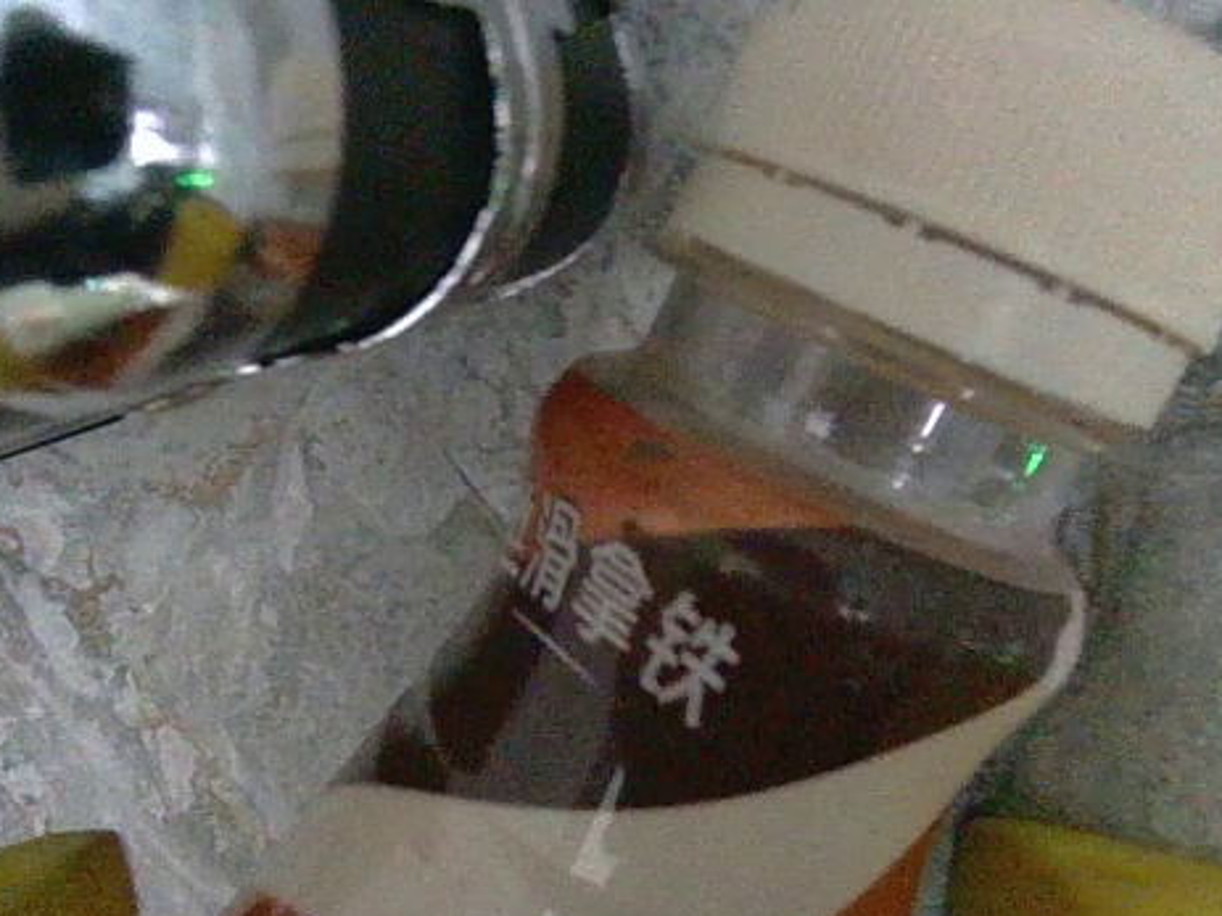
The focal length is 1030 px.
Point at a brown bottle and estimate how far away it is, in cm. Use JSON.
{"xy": [603, 883], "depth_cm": 5.6}
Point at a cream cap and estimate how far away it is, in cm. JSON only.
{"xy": [996, 162], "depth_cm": 4.9}
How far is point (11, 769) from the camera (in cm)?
14.4
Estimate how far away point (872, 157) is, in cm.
5.1
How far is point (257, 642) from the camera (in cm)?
11.8
